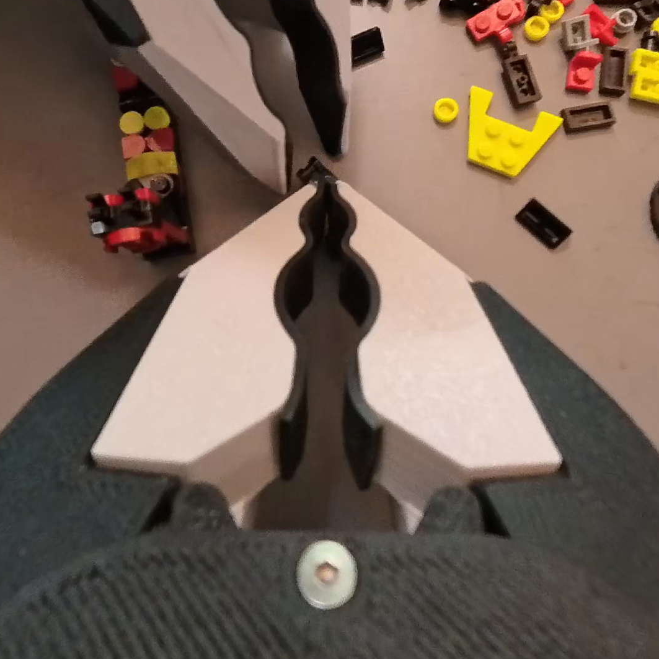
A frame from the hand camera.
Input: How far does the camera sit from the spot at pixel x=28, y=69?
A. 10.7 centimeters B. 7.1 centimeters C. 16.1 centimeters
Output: C. 16.1 centimeters
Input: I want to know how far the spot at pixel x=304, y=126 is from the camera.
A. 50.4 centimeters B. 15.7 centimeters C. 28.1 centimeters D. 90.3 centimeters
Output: B. 15.7 centimeters
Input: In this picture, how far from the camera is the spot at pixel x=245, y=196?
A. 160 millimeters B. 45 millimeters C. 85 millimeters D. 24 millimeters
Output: A. 160 millimeters
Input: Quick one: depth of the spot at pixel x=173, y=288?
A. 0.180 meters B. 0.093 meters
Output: B. 0.093 meters
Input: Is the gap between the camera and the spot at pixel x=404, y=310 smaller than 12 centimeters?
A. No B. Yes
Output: B. Yes
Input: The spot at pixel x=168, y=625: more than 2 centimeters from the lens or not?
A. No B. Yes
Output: B. Yes
